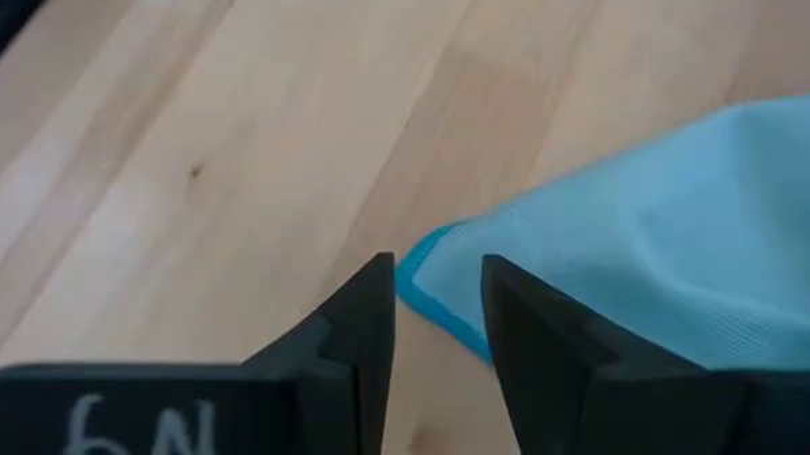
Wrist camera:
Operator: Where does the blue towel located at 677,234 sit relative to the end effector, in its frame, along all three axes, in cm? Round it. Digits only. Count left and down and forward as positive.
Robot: [-8, 0, 3]
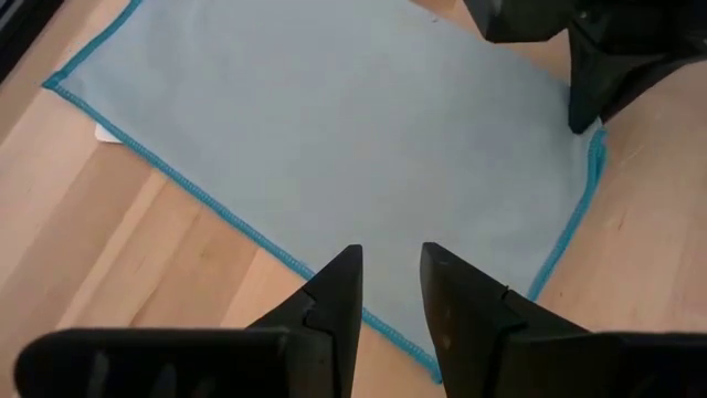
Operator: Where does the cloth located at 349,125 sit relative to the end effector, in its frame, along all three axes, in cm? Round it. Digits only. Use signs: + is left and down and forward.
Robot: [2, -2, 16]
